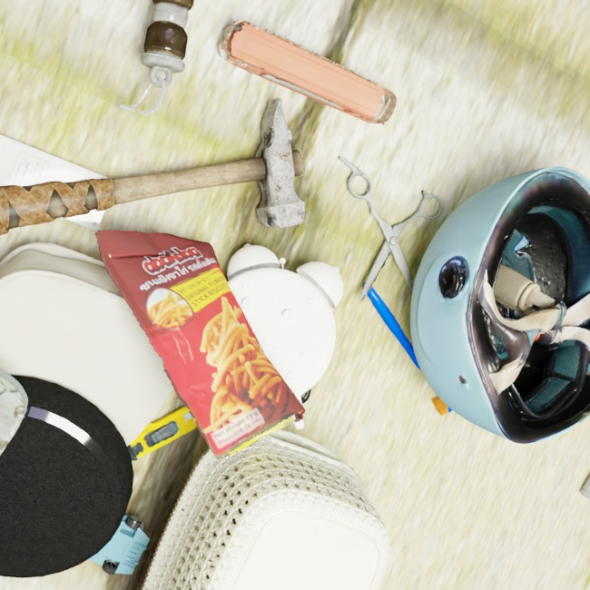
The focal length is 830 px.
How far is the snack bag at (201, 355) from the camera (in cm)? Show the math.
Edge pixels: (117, 230), (242, 445)
Actual size ≈ 21.3 cm
Size in pixels = √((242 - 117)² + (445 - 230)²) = 249 px
Depth = focal length · actual size / size in pixels = 830 · 21.3 / 249 = 71.0 cm
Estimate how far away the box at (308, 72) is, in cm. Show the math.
Edge pixels: (222, 36), (394, 110)
Actual size ≈ 18.0 cm
Size in pixels = √((394 - 222)² + (110 - 36)²) = 187 px
Depth = focal length · actual size / size in pixels = 830 · 18.0 / 187 = 79.9 cm
